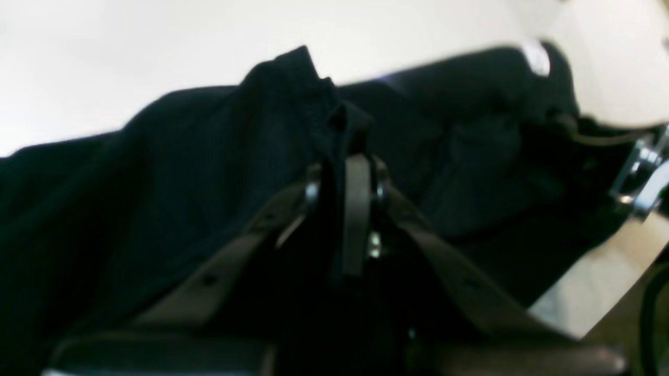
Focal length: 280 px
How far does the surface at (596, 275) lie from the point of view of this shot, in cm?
28.2
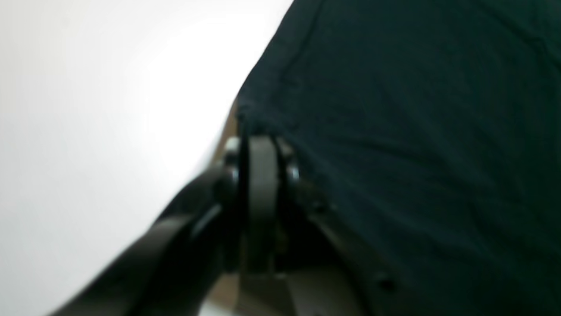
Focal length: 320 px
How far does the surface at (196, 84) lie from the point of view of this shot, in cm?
20.8
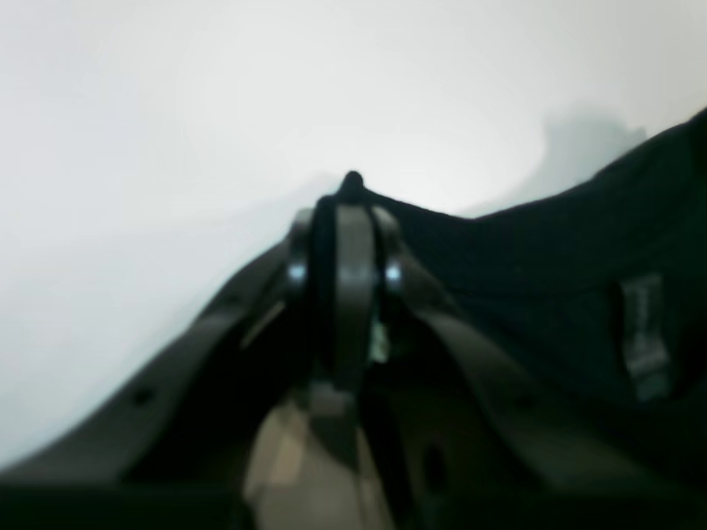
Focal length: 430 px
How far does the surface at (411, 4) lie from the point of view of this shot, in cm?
15.8
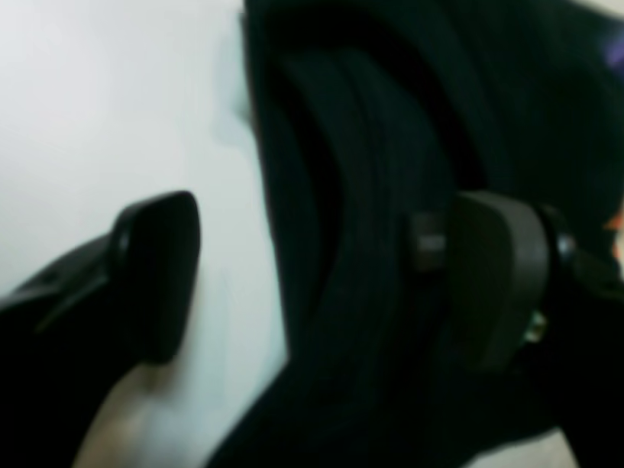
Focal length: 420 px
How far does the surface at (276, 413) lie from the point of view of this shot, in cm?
16.0
